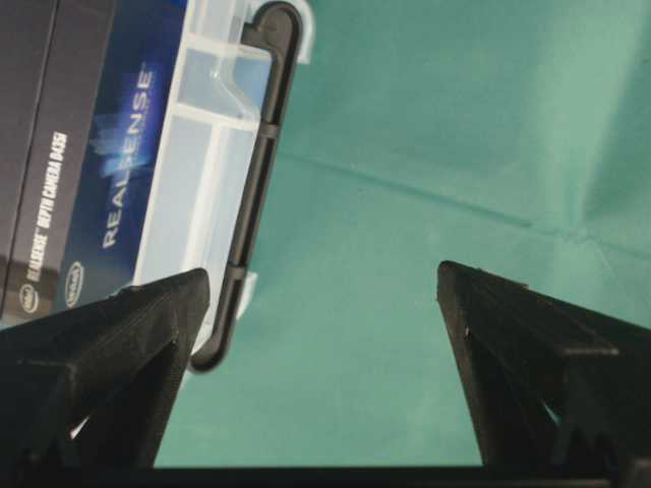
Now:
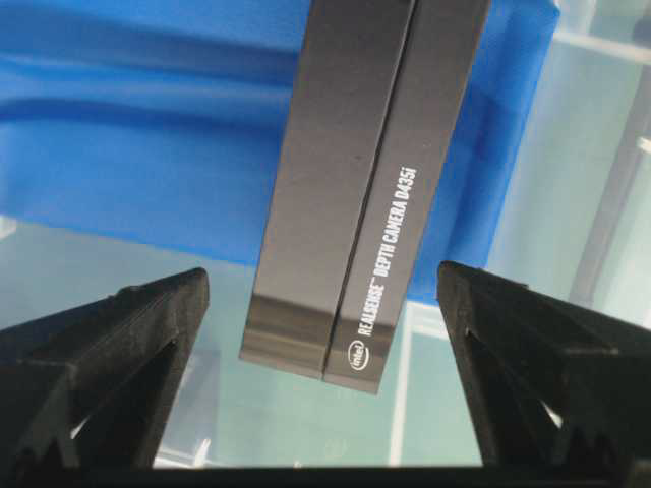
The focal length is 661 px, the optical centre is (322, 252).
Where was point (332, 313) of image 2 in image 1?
[6, 256]
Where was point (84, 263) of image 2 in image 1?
out of view
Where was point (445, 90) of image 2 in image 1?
[84, 70]
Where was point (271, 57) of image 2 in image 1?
hidden
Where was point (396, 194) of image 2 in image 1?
[51, 155]
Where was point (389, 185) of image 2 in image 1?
[45, 147]
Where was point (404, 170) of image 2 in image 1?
[57, 135]
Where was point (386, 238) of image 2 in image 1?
[45, 193]
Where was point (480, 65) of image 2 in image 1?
hidden
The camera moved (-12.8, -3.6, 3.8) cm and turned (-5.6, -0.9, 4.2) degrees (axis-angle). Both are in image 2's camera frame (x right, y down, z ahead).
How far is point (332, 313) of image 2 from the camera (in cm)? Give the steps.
Same point in image 1: (6, 256)
Lens distortion: small
Corrected for the turn = (6, 256) rotated by (5.6, 0.9, -4.2) degrees = (17, 214)
Disparity in x = 17 − 332 = -315 px
Pixels from centre = 17 − 322 = -305 px
Depth = (focal length × move right − pixels from centre × move ahead) ÷ disparity = (661 × (-12.8) − (-305) × 3.8) ÷ (-315) = (-8460.8 − (-1159)) ÷ (-315) = -7301.8 ÷ (-315) = 23.2 cm
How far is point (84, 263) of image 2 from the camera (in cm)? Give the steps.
Same point in image 1: out of view, so can't triangulate
Depth ≈ 35.8 cm
